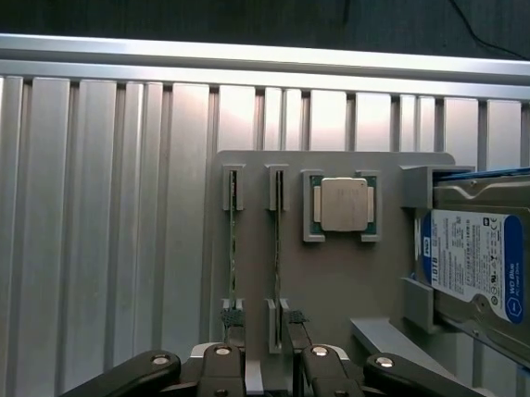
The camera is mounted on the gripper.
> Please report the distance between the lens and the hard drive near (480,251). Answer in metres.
0.223 metres
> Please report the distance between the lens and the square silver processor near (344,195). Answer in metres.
0.294 metres
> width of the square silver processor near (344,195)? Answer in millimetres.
39 millimetres
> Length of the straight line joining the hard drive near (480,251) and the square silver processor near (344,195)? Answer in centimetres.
10.2 centimetres
